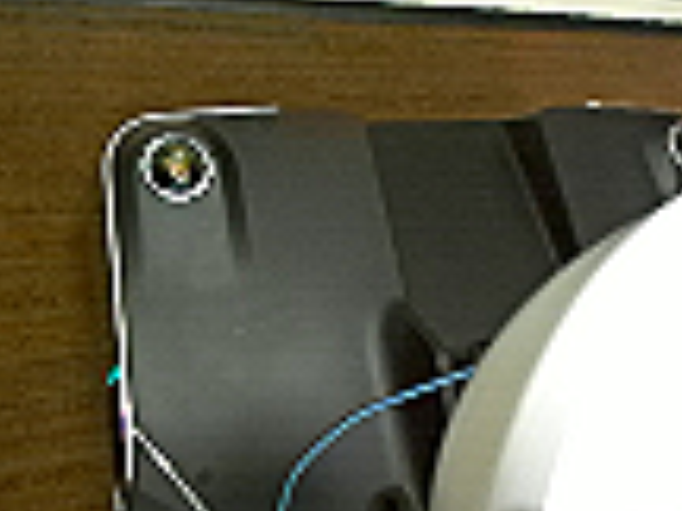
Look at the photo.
Input: Is the camera more than 30 inches away from point column 331, row 457?
Output: no
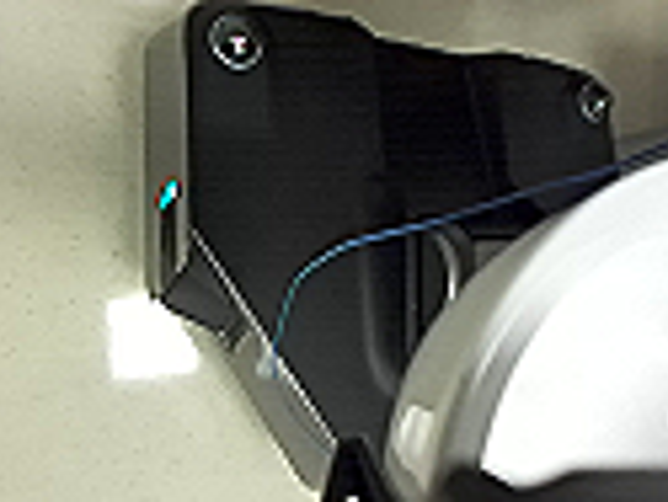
Input: Is the camera more than 40 inches away from point column 301, row 360?
Output: no
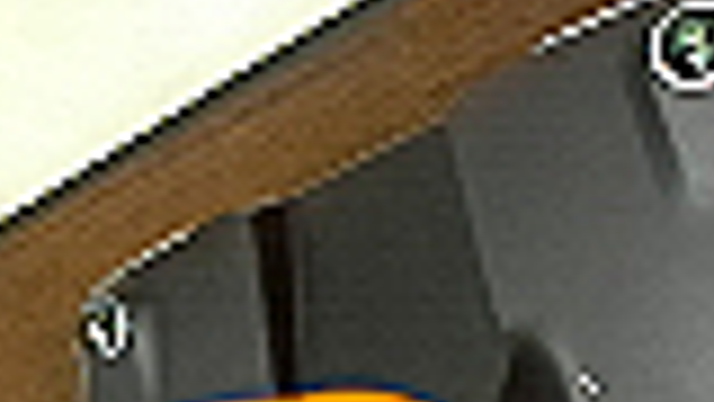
Input: Is the camera more than 8 inches away from point column 647, row 84?
Output: yes
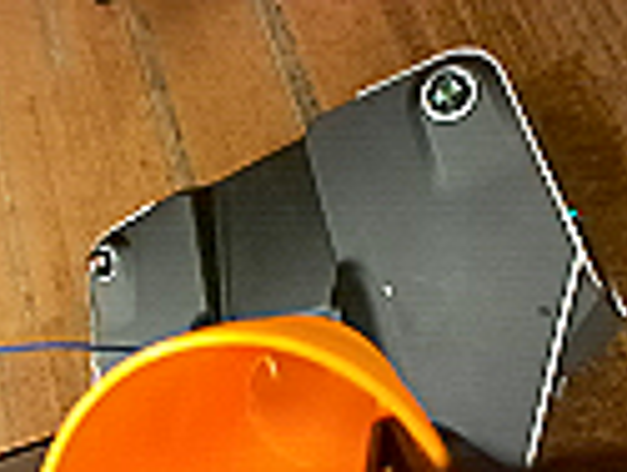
Input: Is the camera more than 50 inches away from point column 283, row 253?
Output: no
